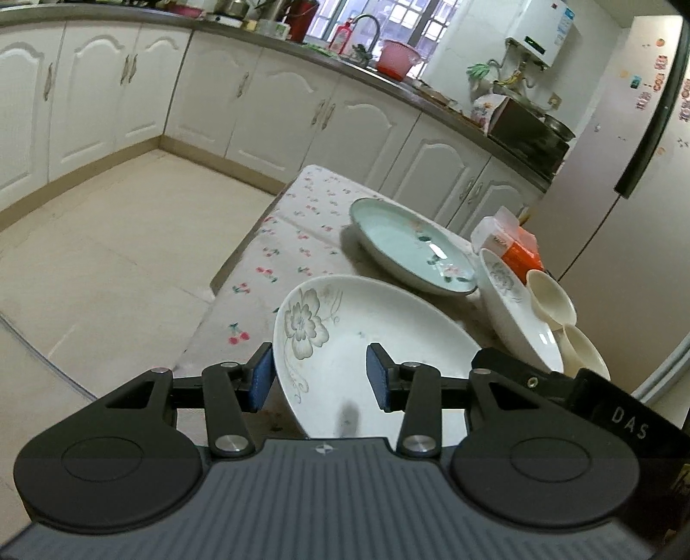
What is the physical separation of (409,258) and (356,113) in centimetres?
104.6

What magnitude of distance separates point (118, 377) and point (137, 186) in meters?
0.81

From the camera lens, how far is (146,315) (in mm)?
693

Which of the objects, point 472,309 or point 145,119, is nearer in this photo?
point 472,309

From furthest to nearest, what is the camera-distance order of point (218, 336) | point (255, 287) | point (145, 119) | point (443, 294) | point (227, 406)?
point (145, 119), point (443, 294), point (255, 287), point (218, 336), point (227, 406)

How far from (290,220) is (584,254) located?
0.77 metres

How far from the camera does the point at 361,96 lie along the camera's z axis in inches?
44.32

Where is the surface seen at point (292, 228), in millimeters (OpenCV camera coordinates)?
(-34, -42, 291)

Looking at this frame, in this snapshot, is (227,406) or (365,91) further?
(365,91)

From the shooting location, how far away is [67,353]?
0.52m

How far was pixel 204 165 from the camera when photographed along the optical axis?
1.36 meters

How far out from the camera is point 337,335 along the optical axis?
0.18 m

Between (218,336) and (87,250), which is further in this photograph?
(87,250)

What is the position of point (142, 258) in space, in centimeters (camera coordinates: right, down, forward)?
(-53.9, -4.8, 81.6)

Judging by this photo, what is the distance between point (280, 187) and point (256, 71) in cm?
53.4

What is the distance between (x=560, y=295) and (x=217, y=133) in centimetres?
139.4

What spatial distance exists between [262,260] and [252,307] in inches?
1.98

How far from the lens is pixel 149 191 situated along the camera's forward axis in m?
1.06

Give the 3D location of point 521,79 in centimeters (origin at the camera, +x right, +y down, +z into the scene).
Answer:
(103.5, -105.3, 125.5)

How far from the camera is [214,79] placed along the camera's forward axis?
44.73 inches

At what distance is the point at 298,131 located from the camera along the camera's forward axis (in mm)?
1234

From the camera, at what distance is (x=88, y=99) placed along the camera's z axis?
0.71 m

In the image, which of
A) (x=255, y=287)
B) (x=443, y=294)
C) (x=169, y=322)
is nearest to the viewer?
(x=255, y=287)
